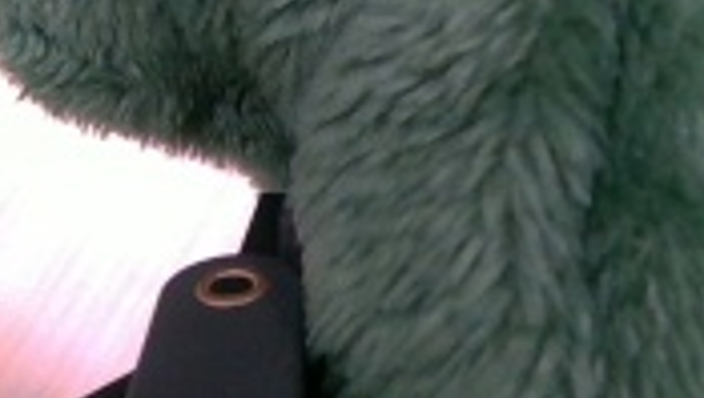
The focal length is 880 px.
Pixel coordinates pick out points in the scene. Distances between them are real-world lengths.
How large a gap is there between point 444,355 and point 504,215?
12 mm

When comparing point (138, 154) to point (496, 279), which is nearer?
point (496, 279)

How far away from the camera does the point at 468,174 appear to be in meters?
0.069

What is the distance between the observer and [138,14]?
0.086m

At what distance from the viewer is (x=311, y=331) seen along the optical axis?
3.02 inches

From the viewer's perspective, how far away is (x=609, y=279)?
66 mm

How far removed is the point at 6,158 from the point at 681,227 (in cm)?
26.0

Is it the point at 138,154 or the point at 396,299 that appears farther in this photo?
the point at 138,154

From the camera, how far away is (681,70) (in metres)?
0.067

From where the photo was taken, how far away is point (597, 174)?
6.7 cm

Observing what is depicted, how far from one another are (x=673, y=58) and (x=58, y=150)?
24.9 cm

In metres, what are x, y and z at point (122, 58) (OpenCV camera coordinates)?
(-0.023, -0.014, 0.089)

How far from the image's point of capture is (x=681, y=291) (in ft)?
0.213

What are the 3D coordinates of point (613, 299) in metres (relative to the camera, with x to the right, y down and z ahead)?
(0.020, 0.008, 0.066)

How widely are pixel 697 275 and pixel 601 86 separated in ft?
0.053

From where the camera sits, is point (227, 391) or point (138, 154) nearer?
point (227, 391)

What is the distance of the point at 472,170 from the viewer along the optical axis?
0.069m

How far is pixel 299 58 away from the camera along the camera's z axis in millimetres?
78

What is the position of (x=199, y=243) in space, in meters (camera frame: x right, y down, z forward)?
(-0.046, 0.013, 0.274)
